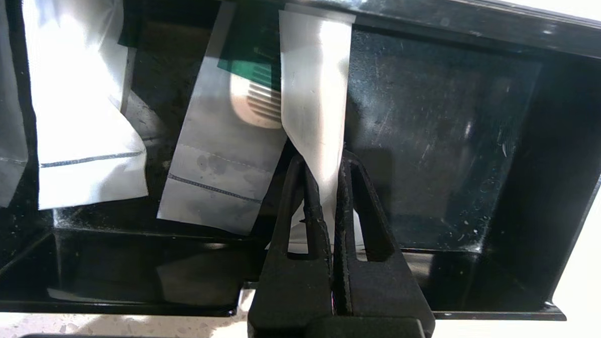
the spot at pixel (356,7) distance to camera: 3.2 in
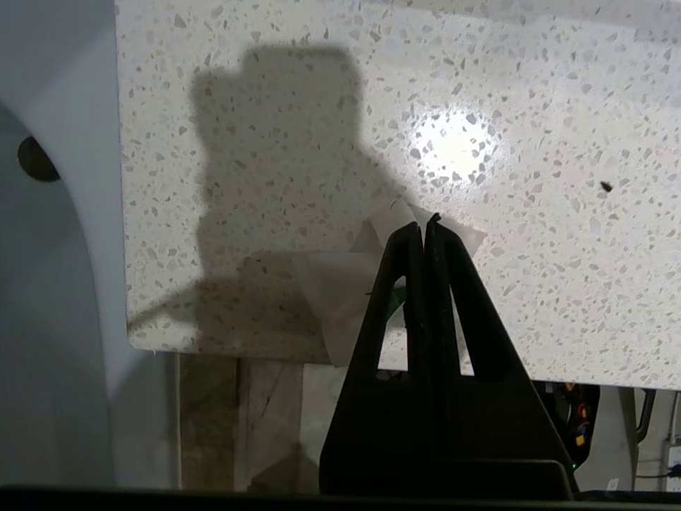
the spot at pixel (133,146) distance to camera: 8.5 in
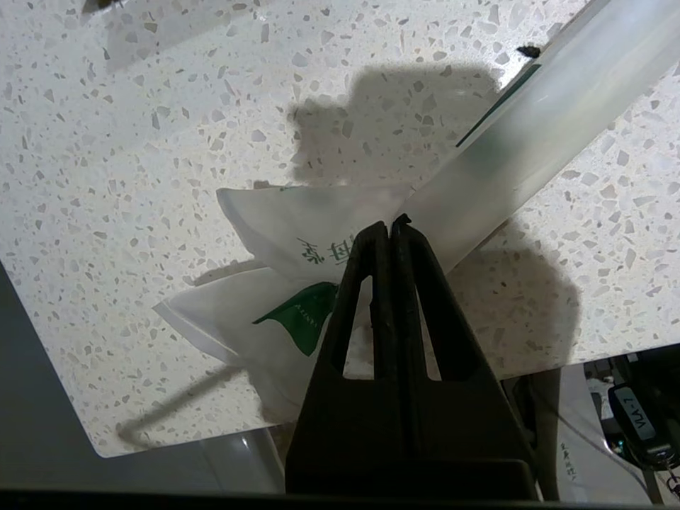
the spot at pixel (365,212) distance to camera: 5.9 in
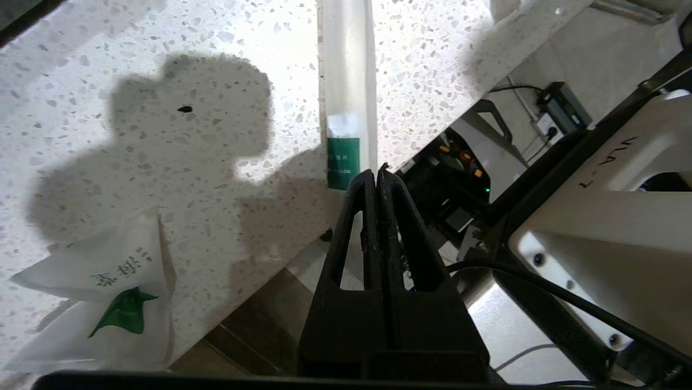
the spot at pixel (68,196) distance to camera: 6.7 in
